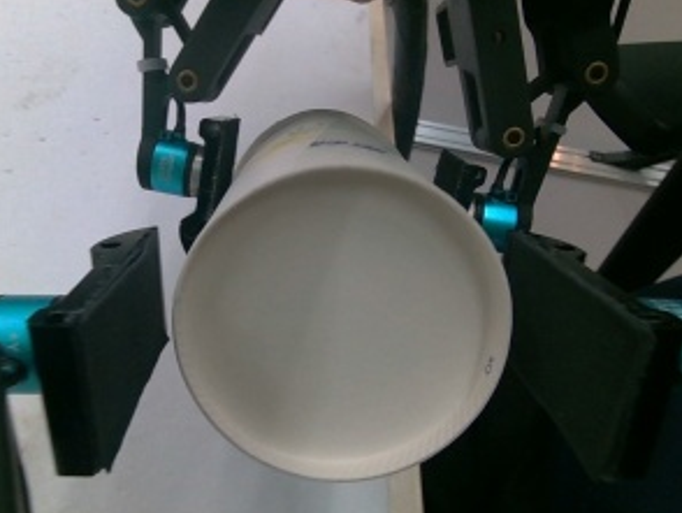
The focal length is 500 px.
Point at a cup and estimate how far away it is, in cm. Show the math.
Pixel: (342, 300)
Edge pixels: (226, 433), (444, 192)
Apparent size = √((444 − 226)² + (433 − 192)²) = 325 px
Real size ≈ 4.6 cm
Distance from the camera = focal length × real size / apparent size = 500 × 4.6 / 325 = 7.1 cm
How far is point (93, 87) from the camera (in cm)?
31.6
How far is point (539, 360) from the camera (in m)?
0.09
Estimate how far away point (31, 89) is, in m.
0.31
